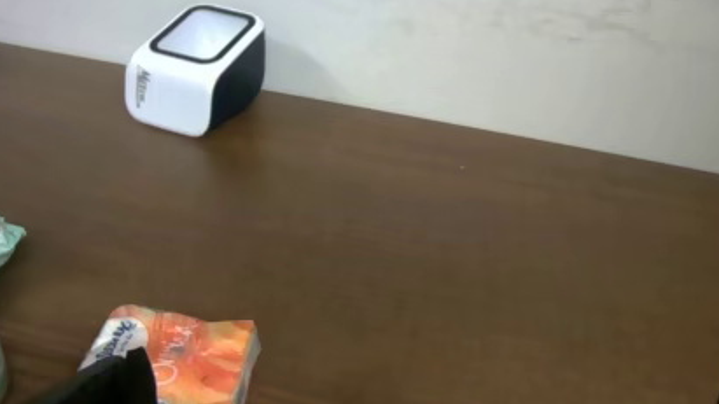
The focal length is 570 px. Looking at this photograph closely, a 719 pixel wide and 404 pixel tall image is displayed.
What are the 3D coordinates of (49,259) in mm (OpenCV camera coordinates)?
(-193, 36, 380)

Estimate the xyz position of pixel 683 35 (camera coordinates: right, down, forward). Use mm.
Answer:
(319, -164, 522)

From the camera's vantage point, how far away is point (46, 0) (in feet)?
2.169

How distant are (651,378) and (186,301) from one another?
0.283m

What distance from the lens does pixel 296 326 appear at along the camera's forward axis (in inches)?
13.57

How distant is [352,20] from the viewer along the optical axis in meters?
0.592

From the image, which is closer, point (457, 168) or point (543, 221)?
point (543, 221)

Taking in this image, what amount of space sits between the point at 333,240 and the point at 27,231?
0.201m

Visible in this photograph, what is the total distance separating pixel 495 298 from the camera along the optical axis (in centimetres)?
37.8

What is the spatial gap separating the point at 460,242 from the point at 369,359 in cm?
13.8

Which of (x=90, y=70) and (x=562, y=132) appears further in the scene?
(x=90, y=70)

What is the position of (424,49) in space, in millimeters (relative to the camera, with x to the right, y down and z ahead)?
(69, -160, 590)

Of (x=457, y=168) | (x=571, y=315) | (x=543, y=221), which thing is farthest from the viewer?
(x=457, y=168)

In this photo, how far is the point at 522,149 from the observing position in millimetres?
581

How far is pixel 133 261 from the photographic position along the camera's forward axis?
38.6 centimetres

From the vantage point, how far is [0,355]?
28.2 cm

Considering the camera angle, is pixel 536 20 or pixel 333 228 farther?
pixel 536 20

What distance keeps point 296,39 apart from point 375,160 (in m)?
0.179

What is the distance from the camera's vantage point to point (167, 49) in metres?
0.537

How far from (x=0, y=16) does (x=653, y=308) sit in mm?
742

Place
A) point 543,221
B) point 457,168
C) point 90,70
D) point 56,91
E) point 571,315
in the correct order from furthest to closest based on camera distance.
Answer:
point 90,70, point 56,91, point 457,168, point 543,221, point 571,315

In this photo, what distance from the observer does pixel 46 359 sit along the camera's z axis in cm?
31.4

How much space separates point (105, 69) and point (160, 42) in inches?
5.91
